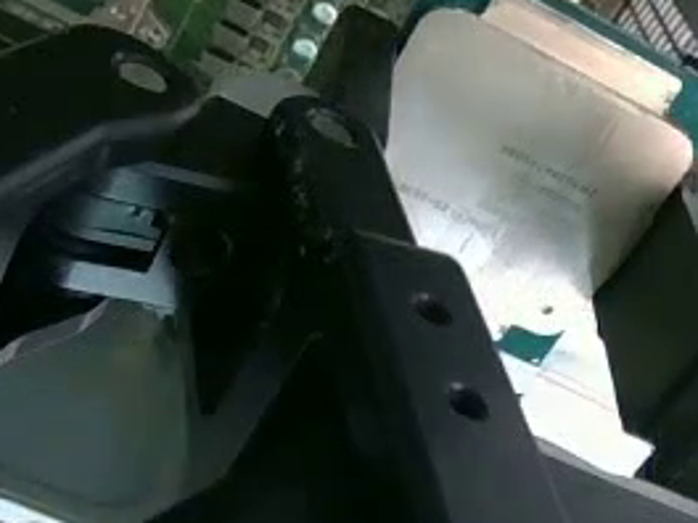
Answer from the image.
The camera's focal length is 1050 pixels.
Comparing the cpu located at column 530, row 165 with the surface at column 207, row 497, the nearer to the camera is the surface at column 207, row 497.
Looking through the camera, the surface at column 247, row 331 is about 10.6 cm away.
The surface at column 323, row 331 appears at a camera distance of 8.8 cm.
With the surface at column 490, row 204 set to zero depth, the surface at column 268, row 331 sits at -3.9 cm.
